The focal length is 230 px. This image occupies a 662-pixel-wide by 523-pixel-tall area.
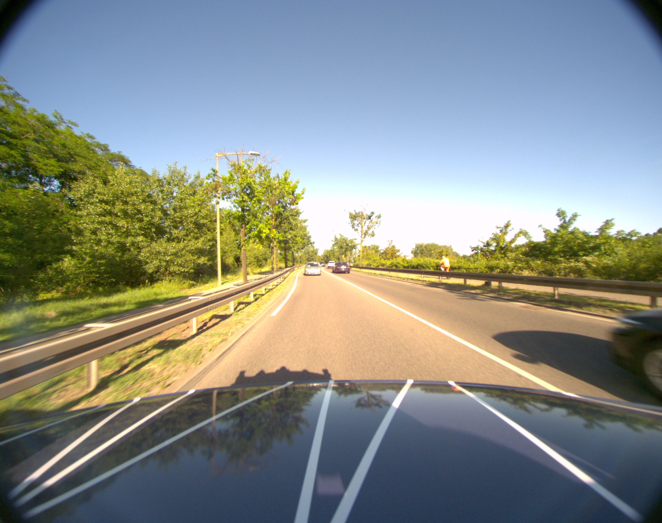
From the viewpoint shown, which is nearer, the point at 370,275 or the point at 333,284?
the point at 333,284

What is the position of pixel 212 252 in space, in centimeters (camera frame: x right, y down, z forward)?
(-1211, -118, 2342)

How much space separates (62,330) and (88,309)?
2.30 metres

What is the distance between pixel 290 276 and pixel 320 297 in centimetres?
1371

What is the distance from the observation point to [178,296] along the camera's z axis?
36.9 feet

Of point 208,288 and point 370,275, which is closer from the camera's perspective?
point 208,288

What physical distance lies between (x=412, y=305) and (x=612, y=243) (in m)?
9.94

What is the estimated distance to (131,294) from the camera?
10843 millimetres

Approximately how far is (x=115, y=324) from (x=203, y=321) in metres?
3.67

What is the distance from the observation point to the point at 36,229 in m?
7.69

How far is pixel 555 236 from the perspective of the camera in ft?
42.8

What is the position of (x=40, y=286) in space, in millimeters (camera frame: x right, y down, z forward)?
(-10064, 761, 8017)

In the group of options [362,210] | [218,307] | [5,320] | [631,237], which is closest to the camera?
[218,307]

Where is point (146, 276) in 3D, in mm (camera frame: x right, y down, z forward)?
(-10303, 681, 12883)

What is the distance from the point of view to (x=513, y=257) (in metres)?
14.6

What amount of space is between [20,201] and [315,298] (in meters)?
15.6

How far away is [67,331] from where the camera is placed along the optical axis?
5393 millimetres

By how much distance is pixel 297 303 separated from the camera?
8.96 metres

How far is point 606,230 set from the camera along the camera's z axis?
10.1 m

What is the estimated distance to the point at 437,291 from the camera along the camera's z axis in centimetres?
1129

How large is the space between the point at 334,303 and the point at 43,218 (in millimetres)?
10247

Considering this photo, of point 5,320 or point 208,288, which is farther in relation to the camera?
point 208,288

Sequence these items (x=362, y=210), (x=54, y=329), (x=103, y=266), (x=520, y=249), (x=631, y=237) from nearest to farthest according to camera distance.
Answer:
(x=54, y=329), (x=631, y=237), (x=103, y=266), (x=520, y=249), (x=362, y=210)
